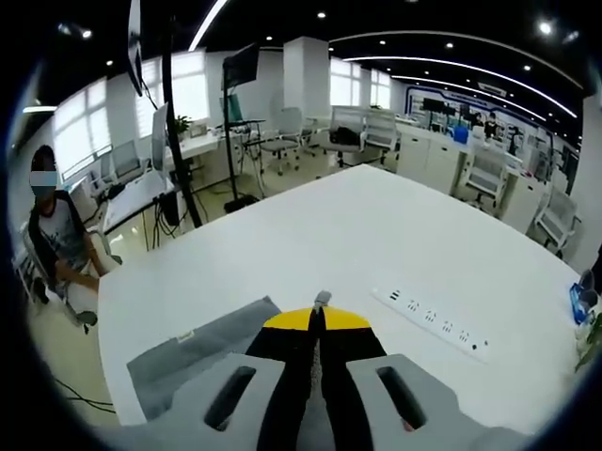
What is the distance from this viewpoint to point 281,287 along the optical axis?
0.365 metres

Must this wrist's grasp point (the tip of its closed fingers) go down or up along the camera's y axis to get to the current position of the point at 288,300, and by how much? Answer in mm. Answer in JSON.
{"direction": "down", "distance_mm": 90}

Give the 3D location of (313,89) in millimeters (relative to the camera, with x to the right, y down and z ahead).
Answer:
(34, -2731, 3498)

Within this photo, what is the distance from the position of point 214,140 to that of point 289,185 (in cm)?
116.2

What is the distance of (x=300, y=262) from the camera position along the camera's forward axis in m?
0.419

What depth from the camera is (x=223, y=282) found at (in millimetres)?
365

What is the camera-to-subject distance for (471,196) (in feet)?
7.014

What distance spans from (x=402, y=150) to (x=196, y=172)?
3.431 m

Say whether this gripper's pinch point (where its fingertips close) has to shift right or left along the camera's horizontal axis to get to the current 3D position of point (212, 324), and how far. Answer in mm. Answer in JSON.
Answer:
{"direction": "left", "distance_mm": 188}

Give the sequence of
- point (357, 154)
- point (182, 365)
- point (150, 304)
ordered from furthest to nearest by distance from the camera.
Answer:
point (357, 154)
point (150, 304)
point (182, 365)

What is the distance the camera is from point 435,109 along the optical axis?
3837mm

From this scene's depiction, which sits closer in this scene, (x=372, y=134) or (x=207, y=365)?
(x=207, y=365)

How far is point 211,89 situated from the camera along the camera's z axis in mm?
3091

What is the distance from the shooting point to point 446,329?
0.262 m

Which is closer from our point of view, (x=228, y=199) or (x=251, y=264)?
(x=251, y=264)

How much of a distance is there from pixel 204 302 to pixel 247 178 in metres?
2.746

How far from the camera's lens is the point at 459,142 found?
86.13 inches

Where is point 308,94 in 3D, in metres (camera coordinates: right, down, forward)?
(-0.082, -2.578, 3.471)

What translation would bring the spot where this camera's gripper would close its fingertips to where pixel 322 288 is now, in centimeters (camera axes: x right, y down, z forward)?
(0.8, 7.4, 23.6)

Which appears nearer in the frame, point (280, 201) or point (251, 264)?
point (251, 264)

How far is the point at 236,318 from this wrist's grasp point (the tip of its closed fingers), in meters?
0.252

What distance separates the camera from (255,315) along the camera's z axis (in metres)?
0.309

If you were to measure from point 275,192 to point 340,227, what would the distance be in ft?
6.679

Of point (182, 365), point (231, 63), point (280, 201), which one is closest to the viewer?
point (182, 365)

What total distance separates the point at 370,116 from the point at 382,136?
333 millimetres

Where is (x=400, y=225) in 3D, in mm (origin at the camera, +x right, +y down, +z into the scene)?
(252, 12, 530)

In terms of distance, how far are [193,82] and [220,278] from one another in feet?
14.417
